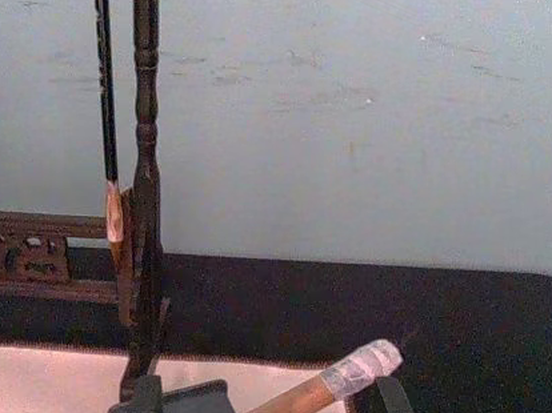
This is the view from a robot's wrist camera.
Operator: The spot at x=192, y=3 and the spot at x=235, y=373: which one is nearer to the camera?
Robot: the spot at x=235, y=373
Operator: Length of the straight line joining the spot at x=334, y=224 and the spot at x=376, y=108?
Robot: about 11.2 centimeters
Operator: the depth at the spot at x=374, y=179?
Robot: about 47.7 centimeters
Operator: How far away from the viewer does the spot at x=195, y=391 sit?
Robot: about 26.4 centimeters
Operator: i need the depth for the spot at x=376, y=108
Robot: about 45.1 centimeters
